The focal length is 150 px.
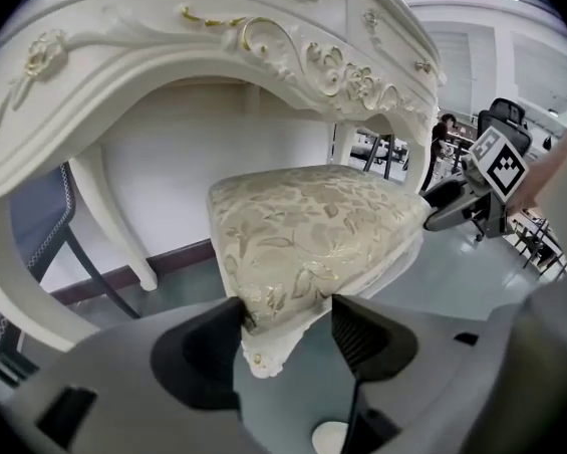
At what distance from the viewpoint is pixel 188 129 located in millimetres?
350

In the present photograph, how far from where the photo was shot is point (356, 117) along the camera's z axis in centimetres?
15.5

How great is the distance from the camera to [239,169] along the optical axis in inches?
20.11

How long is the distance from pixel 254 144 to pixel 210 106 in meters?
0.190

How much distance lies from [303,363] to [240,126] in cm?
73.7

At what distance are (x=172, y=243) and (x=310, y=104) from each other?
608 millimetres

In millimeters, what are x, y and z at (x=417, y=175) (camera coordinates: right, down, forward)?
(434, -168, 377)

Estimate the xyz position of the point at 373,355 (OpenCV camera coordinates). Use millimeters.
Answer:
(35, 51, 43)

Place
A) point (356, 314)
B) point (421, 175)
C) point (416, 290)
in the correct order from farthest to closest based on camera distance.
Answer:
point (416, 290), point (421, 175), point (356, 314)

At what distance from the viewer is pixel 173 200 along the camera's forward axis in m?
0.431

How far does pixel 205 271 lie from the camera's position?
0.555 m

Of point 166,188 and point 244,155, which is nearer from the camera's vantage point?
point 166,188

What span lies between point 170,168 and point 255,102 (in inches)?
12.33

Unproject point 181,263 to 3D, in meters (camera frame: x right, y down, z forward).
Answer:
(-0.418, 0.150, 0.544)

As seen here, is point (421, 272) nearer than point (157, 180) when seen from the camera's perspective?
No

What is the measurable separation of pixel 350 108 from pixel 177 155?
46.5cm

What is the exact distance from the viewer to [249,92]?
0.313 meters

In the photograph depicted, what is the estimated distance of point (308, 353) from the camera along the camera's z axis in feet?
1.167

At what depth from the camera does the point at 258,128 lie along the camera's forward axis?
1.519ft

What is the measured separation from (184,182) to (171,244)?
0.244 m

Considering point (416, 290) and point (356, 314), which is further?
point (416, 290)

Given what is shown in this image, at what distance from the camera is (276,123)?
48.6 cm

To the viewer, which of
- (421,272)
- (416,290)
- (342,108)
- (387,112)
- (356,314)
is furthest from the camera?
(421,272)
